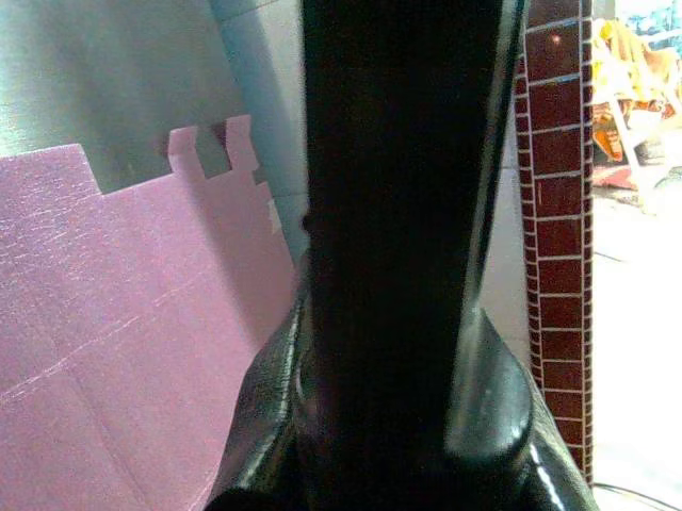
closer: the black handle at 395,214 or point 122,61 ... The black handle at 395,214
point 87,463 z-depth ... 0.277 m
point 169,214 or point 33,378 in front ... Point 33,378
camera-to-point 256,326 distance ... 0.460 m
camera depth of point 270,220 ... 0.518 m
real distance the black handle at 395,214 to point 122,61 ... 0.386 m
